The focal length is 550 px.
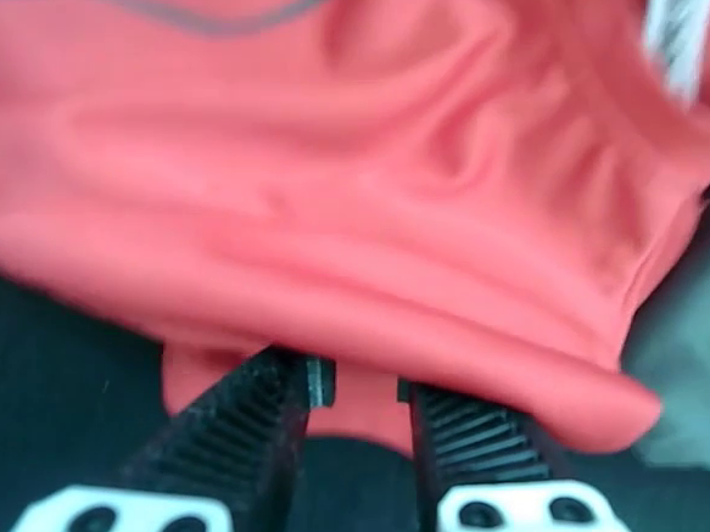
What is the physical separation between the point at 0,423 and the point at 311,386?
0.097 meters

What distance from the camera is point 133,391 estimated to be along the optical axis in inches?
6.13

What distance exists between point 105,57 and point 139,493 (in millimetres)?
99

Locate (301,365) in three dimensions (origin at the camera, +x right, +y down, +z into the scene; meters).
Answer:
(-0.011, 0.021, 0.115)

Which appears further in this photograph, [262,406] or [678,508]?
[678,508]

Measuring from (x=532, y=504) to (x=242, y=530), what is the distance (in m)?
0.040

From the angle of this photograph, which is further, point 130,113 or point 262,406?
point 130,113

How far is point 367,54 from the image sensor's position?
0.424 ft

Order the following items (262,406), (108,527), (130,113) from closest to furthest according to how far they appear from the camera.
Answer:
(108,527) < (262,406) < (130,113)

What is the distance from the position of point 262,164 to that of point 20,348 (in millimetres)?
85

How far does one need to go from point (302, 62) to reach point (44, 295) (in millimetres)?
91

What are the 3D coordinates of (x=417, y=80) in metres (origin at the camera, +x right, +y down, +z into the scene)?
(0.015, -0.044, 0.130)

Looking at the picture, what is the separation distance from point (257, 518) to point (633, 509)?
0.144 meters

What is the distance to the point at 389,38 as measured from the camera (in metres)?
0.128

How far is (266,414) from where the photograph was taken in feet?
0.322

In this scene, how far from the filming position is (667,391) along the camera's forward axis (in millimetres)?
131

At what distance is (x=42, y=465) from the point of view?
0.160m

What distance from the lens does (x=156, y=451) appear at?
0.088 metres

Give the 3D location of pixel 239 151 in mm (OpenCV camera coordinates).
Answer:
(-27, -27, 130)

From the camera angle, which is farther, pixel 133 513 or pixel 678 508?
pixel 678 508

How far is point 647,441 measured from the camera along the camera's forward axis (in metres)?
0.133

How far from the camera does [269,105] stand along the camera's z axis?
0.427 feet

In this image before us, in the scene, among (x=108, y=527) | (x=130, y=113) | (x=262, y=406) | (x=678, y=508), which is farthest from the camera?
(x=678, y=508)
